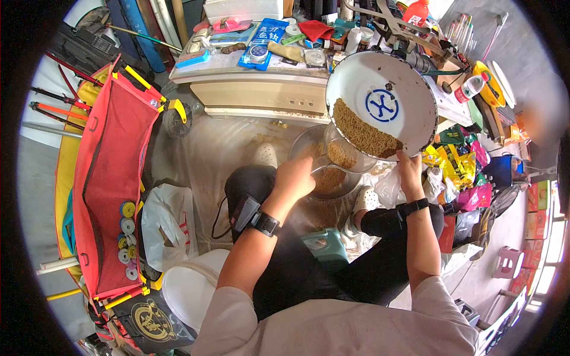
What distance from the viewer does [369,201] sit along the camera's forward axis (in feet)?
2.644

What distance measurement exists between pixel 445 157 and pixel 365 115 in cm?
82.9

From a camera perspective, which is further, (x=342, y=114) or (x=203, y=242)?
(x=203, y=242)

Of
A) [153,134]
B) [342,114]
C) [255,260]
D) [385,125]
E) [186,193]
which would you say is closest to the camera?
[255,260]

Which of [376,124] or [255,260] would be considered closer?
[255,260]

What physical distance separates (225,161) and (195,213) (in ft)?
1.044

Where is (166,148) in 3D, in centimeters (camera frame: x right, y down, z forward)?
(-75.9, -15.5, 87.3)

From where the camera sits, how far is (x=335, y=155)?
1.786ft

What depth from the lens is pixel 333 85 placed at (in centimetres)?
39.6

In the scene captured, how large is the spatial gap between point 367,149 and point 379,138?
43 mm

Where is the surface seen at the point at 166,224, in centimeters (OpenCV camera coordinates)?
(-58.1, 22.8, 64.4)

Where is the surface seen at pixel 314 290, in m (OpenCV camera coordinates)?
(0.049, 0.288, 0.383)

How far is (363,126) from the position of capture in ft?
1.427

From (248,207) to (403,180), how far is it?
33.8 centimetres

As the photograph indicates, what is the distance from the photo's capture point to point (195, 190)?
2.823ft

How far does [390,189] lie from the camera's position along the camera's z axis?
1.248 feet

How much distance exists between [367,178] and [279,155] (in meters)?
0.460

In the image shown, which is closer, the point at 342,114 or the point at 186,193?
the point at 342,114

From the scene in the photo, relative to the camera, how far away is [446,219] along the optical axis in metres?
0.721

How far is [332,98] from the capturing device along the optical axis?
0.426 metres

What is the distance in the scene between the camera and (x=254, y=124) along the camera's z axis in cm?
91.5

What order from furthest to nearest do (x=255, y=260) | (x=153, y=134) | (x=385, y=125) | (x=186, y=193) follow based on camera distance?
(x=153, y=134) > (x=186, y=193) > (x=385, y=125) > (x=255, y=260)

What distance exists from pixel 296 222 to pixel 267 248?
523mm
